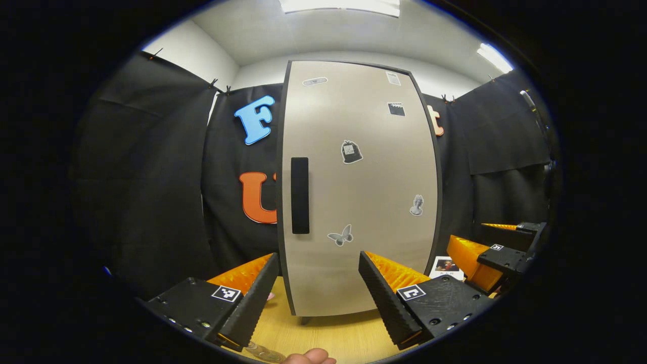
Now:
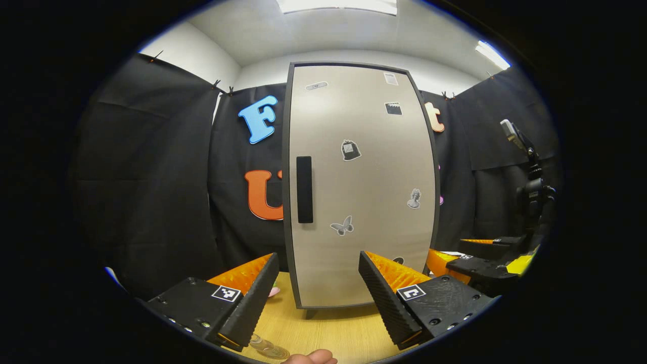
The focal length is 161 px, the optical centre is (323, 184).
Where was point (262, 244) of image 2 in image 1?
[255, 248]
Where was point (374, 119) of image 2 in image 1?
[376, 119]
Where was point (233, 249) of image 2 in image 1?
[227, 252]
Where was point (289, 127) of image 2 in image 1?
[284, 125]
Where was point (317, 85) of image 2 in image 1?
[316, 81]
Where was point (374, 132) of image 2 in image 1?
[375, 133]
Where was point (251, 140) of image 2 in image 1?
[247, 141]
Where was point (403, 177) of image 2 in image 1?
[405, 182]
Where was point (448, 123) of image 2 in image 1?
[447, 127]
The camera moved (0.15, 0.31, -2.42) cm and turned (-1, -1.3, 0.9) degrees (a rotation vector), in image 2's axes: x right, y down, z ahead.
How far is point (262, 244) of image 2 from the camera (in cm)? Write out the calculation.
Match in image 1: (255, 248)
Lens distortion: too large to triangulate
Estimated depth ≈ 77.1 cm
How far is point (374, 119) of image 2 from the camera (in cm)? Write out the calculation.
Match in image 1: (376, 119)
Lens distortion: too large to triangulate
Estimated depth ≈ 32.6 cm
